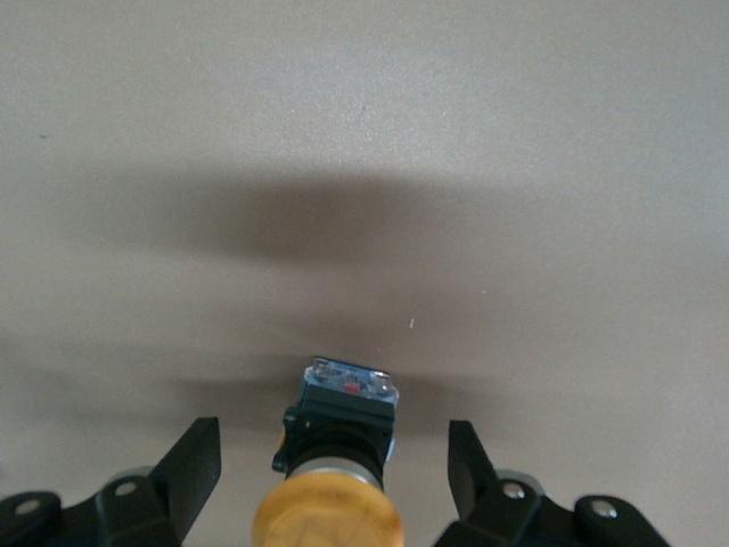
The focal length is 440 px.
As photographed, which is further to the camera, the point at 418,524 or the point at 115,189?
the point at 418,524

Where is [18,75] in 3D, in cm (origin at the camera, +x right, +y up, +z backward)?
(-12.2, 7.0, -15.3)

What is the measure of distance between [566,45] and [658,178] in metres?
0.06

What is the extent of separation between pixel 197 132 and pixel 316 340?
0.294 ft

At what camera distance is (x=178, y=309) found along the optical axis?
17.3 cm

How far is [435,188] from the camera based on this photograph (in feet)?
0.54

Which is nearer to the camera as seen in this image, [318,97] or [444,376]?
[318,97]

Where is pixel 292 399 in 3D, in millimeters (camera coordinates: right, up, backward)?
(-31, -52, -183)

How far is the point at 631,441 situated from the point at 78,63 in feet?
0.87

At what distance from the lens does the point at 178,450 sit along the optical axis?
5.03 inches

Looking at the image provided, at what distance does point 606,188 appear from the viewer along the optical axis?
167 mm

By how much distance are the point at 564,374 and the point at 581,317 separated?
2.5 cm

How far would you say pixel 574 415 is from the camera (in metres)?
0.19

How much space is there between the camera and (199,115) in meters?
0.16

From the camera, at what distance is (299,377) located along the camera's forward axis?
18.1cm

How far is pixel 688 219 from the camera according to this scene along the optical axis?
0.558 feet

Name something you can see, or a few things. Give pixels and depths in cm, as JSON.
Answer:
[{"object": "yellow button", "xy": [332, 519], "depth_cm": 10.5}]
